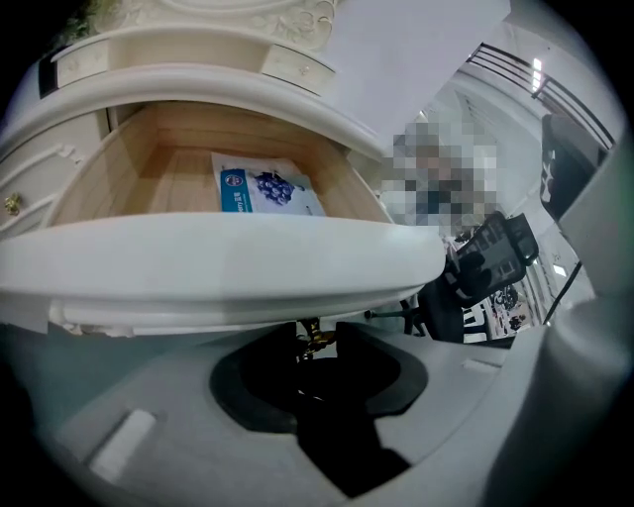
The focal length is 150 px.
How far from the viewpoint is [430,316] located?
2.076 feet

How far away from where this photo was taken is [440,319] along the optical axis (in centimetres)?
64.2

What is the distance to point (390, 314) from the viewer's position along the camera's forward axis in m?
0.997
